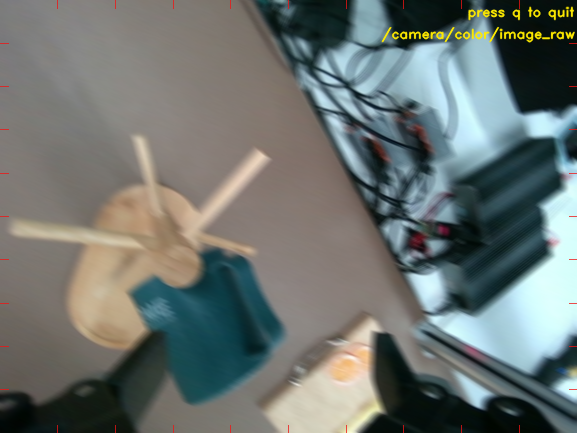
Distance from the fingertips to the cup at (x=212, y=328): 2.3 inches.
